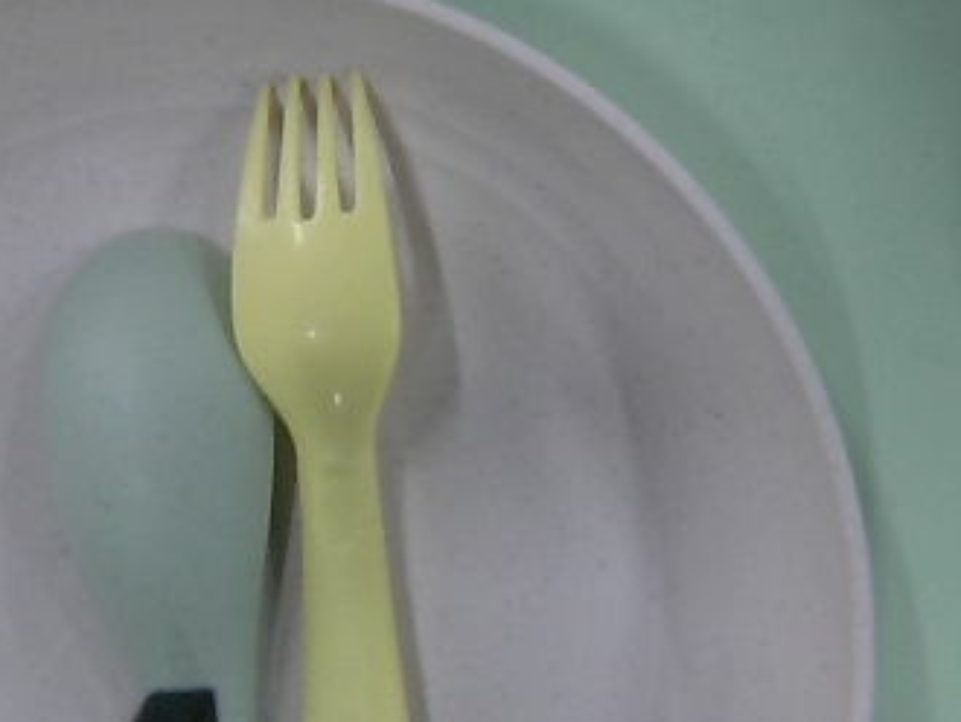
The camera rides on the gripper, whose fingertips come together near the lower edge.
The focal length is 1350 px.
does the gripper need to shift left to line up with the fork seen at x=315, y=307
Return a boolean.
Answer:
true
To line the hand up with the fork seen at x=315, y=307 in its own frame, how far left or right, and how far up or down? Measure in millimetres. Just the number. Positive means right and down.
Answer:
(-40, -43)
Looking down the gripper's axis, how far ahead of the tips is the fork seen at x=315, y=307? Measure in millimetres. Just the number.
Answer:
42
